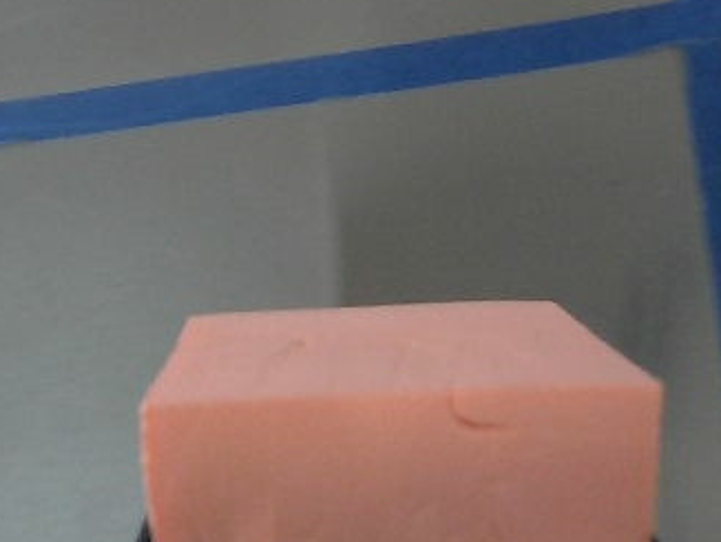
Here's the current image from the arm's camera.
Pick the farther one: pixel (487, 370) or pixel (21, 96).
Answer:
pixel (21, 96)
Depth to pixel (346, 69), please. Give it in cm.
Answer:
22.2
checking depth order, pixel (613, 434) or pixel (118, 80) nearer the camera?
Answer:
pixel (613, 434)
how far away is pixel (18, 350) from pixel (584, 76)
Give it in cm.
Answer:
14.0
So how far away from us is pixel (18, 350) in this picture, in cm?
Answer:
23.2
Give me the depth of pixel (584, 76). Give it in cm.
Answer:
22.0
